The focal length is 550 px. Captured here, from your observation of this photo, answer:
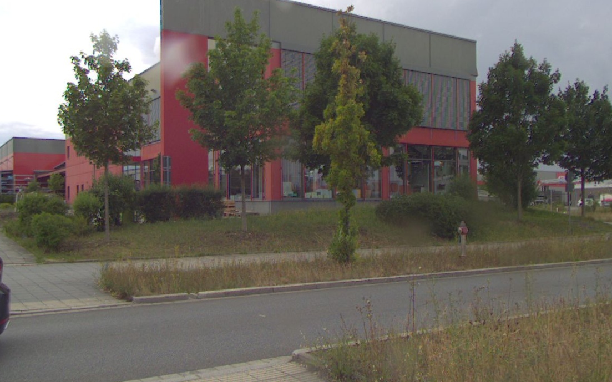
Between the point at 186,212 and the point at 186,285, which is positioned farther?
the point at 186,212

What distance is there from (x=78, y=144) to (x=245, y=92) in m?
5.67

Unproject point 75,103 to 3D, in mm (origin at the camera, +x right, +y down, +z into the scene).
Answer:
(-6986, -2555, 15803)

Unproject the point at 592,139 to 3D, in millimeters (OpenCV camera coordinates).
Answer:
(16207, -2837, 34125)

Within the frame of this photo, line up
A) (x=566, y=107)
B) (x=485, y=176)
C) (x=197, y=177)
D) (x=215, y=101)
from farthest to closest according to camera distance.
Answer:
1. (x=485, y=176)
2. (x=566, y=107)
3. (x=197, y=177)
4. (x=215, y=101)

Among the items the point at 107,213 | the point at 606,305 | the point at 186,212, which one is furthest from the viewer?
the point at 186,212

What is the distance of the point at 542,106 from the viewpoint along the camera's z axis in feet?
103

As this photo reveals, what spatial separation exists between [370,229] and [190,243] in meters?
8.67

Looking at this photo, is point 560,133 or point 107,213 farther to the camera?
point 560,133

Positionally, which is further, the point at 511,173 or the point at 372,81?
the point at 511,173

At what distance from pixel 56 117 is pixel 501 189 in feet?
98.4

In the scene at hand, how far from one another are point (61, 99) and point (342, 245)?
9.54 meters

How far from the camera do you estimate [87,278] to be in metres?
10.2

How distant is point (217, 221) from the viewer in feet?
69.0

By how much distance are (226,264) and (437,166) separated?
106ft

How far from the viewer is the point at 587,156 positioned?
35077 millimetres

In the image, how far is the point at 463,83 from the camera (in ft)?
129

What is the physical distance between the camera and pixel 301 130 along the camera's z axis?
22.1m

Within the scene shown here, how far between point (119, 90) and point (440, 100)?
26.3 meters

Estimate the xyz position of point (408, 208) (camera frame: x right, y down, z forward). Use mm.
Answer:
(4447, 768, 25255)

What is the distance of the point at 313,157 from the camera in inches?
908

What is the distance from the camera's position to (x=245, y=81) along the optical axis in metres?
18.9

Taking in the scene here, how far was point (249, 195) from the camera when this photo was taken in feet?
101
